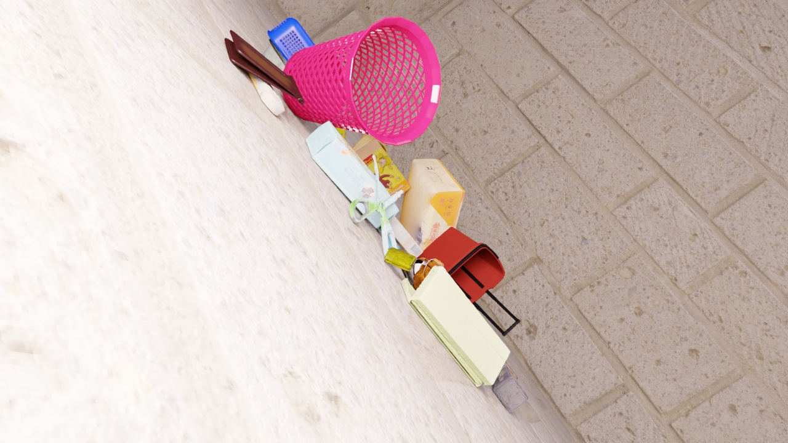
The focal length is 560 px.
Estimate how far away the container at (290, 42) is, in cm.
106.5
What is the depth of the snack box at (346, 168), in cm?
89.6
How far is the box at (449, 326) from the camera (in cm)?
81.1
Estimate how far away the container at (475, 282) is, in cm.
107.8
